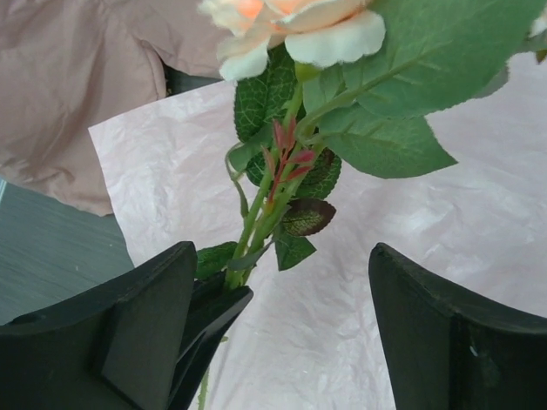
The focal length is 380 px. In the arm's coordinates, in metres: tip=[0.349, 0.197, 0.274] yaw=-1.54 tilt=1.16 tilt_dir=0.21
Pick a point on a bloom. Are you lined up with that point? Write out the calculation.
Bloom: pixel (326, 27)
Where the gripper would land if it went straight down: (377, 281)
Gap right in the image ≈ 0.036 m (measured in the arm's xy plane; from this camera angle, the point appears left of the landing spot)
Gap up in the image ≈ 0.052 m
Image right, in the arm's axes = (cos(yaw), sin(yaw)) = (cos(-1.54), sin(-1.54)) = (0.031, -1.000)
Image up, in the arm's axes = (-sin(yaw), cos(yaw)) = (1.000, 0.031)
Move = gap right × image right + gap up × image up = 0.036 × (0.031, -1.000) + 0.052 × (1.000, 0.031) = (0.053, -0.034) m
Target = tip + move = (0.349, 0.197) + (0.053, -0.034) = (0.402, 0.163) m
Distance to move = √(0.053² + (-0.034)²) = 0.063 m
Lined up (within 0.02 m)? 0.063 ≥ 0.02, so no
